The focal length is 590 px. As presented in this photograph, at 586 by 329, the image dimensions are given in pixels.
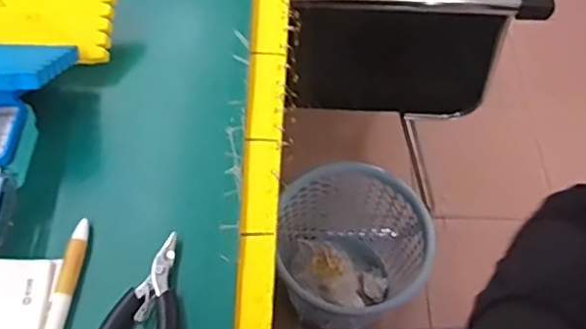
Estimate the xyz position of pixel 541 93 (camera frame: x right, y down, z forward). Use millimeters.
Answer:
(611, -174, 1447)

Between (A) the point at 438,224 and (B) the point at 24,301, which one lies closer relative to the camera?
(B) the point at 24,301

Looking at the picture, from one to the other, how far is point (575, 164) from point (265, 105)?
1182mm

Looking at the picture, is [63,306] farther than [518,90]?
No

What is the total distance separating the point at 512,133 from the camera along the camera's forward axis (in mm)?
1410

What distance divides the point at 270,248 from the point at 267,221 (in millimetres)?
19

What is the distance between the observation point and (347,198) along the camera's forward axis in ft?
3.856

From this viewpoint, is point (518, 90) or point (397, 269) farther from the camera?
point (518, 90)

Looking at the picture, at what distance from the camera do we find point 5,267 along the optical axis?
0.372 metres

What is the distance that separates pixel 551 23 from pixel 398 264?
3.885ft

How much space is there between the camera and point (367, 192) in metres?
1.164

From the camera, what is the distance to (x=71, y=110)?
0.476 m

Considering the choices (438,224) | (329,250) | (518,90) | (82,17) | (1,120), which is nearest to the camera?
(1,120)

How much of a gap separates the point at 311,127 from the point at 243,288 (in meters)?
1.018

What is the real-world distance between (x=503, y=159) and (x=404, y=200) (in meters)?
0.472

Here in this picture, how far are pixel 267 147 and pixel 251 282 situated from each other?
10.4cm

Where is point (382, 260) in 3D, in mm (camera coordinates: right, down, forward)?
(178, 193, 1177)

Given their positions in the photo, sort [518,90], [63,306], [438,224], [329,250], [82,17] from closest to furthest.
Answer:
[63,306], [82,17], [329,250], [438,224], [518,90]

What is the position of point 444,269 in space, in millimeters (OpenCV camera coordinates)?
(320, 222, 1239)

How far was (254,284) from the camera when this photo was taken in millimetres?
372

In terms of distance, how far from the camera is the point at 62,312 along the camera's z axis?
35.9 centimetres

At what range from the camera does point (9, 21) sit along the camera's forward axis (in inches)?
18.19

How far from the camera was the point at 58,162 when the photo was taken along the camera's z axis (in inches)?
18.10
